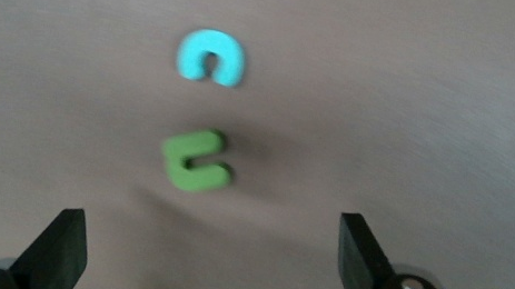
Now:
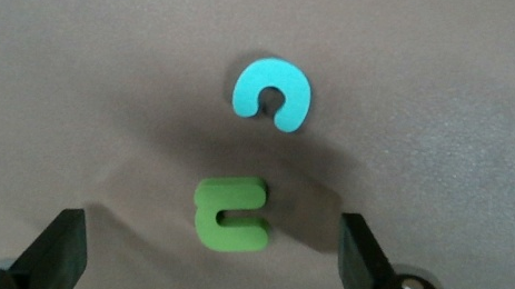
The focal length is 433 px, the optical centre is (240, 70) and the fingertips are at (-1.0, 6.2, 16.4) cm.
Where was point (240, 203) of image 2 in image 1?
[200, 149]
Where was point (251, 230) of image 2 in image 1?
[214, 171]
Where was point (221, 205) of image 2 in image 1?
[185, 152]
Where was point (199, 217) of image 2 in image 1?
[168, 165]
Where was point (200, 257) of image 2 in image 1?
[176, 200]
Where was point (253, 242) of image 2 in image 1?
[217, 181]
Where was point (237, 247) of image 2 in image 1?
[204, 185]
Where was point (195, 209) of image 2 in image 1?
[163, 158]
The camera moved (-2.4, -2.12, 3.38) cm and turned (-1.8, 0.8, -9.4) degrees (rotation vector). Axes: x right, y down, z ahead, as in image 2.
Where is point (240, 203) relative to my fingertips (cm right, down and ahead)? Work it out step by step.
In image 1: (200, 149)
Lens distortion: small
Corrected for the turn = (200, 149) rotated by (1.8, -0.8, 9.4) degrees = (183, 127)
Shift in y = 127 − 203 = -76 px
Pixels from centre = 127 − 70 = 57 px
Depth = (focal length × move down − pixels from centre × move ahead) ÷ shift = (433 × (-2.12) − 57 × 3.38) ÷ (-76) = (-917.96 − 192.66) ÷ (-76) = -1110.62 ÷ (-76) = 14.6 cm
Right of the camera = (x − centre x) × depth ÷ focal length = (240 − 240) × 14.6 ÷ 433 = 0.0 cm
Down from the camera = (y − centre y) × depth ÷ focal length = (203 − 70) × 14.6 ÷ 433 = 4.5 cm
Offset = (right, down, depth) − fingertips = (0.0, 4.5, 14.6) − (-1.0, 6.2, 16.4) = (1.0, -1.7, -1.8) cm
Is that point where the fingertips would close? no
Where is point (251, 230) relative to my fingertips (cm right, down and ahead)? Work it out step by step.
In image 1: (214, 171)
Lens distortion: small
Corrected for the turn = (214, 171) rotated by (1.8, -0.8, 9.4) degrees = (193, 151)
Shift in y = 151 − 230 = -79 px
Pixels from centre = 151 − 70 = 81 px
Depth = (focal length × move down − pixels from centre × move ahead) ÷ shift = (433 × (-2.12) − 81 × 3.38) ÷ (-79) = (-917.96 − 273.78) ÷ (-79) = -1191.74 ÷ (-79) = 15.1 cm
Right of the camera = (x − centre x) × depth ÷ focal length = (251 − 240) × 15.1 ÷ 433 = 0.4 cm
Down from the camera = (y − centre y) × depth ÷ focal length = (230 − 70) × 15.1 ÷ 433 = 5.6 cm
Offset = (right, down, depth) − fingertips = (0.4, 5.6, 15.1) − (-1.0, 6.2, 16.4) = (1.4, -0.6, -1.3) cm
Is that point where the fingertips would close? yes
